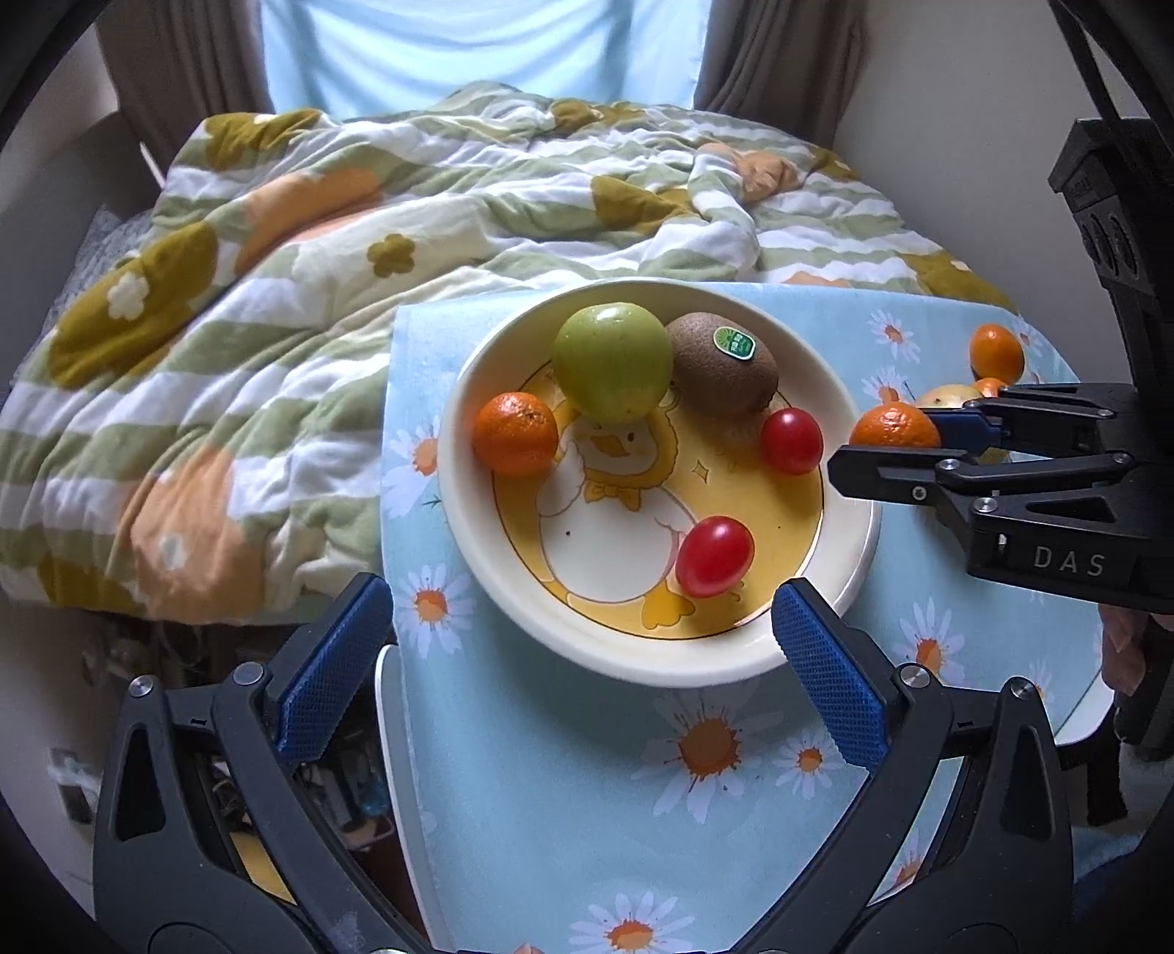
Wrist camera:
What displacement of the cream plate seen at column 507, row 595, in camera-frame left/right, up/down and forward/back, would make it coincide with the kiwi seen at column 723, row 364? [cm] 9.1 centimeters right, 8.9 centimeters up, 5.4 centimeters forward
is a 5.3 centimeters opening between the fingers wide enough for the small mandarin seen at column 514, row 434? Yes
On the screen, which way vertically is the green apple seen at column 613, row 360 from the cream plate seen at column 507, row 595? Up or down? Up
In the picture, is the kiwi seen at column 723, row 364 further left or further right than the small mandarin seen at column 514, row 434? Right
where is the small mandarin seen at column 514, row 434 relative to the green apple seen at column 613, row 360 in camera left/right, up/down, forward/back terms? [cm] 4.0 centimeters left, 3.0 centimeters down, 0.5 centimeters back
